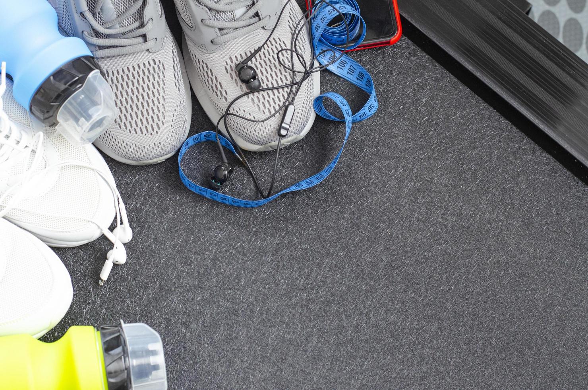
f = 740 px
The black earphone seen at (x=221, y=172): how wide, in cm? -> 1.7 cm
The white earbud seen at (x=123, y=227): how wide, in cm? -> 1.6 cm
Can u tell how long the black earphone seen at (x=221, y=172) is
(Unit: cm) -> 4.4 cm
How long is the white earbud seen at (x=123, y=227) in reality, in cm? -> 3.7 cm
